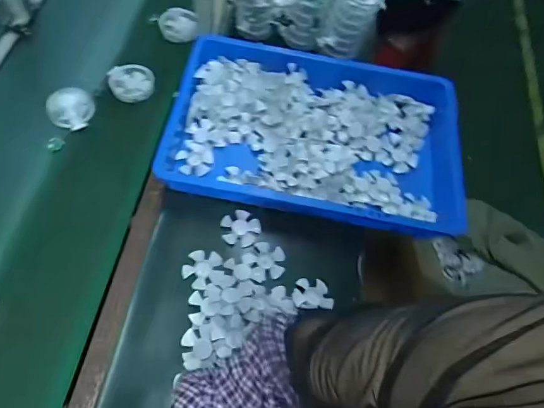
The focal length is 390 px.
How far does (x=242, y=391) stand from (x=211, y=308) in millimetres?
302

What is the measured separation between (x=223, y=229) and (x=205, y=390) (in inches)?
15.29

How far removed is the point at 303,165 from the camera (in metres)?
0.769

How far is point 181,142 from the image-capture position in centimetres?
80.7

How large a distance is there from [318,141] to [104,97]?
0.479 metres

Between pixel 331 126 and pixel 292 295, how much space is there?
0.383 meters

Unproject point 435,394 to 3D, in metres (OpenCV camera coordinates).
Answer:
(0.083, 0.097, 0.205)

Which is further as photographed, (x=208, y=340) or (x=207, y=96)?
(x=207, y=96)

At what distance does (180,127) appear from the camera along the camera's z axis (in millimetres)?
806

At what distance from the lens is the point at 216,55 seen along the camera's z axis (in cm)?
86.4

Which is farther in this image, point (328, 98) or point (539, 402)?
point (328, 98)

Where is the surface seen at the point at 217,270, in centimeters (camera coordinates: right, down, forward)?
(-9.8, 11.8, 69.1)

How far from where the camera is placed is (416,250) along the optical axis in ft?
3.983

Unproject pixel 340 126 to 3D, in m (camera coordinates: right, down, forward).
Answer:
(0.149, -0.170, 0.859)

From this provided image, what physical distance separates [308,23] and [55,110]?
1.949 ft

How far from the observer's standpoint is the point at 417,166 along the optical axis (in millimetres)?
866

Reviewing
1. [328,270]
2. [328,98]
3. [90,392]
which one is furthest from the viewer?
[328,98]

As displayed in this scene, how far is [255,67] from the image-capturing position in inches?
34.16

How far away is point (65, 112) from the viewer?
0.800m

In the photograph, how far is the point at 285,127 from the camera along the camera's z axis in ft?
2.659

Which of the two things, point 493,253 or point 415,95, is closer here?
point 415,95

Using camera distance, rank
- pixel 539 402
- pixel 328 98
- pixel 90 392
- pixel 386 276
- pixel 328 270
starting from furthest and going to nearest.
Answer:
pixel 386 276, pixel 328 98, pixel 328 270, pixel 90 392, pixel 539 402

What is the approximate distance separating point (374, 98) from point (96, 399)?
0.808 m
